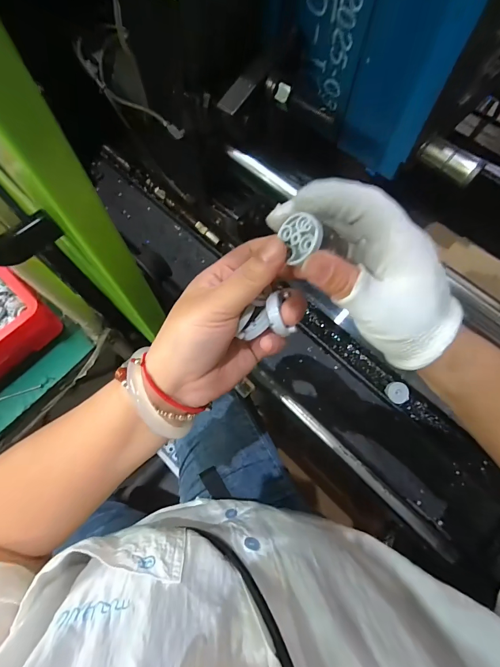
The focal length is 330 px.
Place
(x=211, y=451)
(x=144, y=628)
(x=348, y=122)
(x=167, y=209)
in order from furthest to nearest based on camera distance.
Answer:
(x=167, y=209)
(x=211, y=451)
(x=348, y=122)
(x=144, y=628)

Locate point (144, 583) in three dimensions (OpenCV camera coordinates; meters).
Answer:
(-0.064, 0.152, 0.201)

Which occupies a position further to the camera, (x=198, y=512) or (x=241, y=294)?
(x=198, y=512)

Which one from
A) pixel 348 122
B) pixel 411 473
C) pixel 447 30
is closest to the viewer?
pixel 447 30

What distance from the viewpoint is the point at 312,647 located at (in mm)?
181

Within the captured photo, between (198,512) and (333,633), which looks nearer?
(333,633)

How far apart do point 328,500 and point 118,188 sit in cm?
80.4

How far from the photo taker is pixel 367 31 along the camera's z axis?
32.1 cm

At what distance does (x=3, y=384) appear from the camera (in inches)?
20.92

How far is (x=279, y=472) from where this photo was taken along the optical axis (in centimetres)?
51.5

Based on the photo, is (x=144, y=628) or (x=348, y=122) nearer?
(x=144, y=628)

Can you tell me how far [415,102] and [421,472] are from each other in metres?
0.447

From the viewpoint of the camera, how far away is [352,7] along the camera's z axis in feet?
1.039

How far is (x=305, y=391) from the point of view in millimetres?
483

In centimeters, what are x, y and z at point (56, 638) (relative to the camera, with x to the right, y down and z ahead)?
(-10.0, 15.8, 17.1)

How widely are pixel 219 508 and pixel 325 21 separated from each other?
51.5cm

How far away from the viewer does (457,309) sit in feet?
0.663

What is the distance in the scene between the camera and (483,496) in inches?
17.03

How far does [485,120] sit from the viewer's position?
751 millimetres

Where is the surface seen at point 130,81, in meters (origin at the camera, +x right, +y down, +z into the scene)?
(-0.184, -0.387, 0.507)

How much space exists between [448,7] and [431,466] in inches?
19.49

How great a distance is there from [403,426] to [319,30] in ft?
1.605

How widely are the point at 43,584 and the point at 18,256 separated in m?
0.228
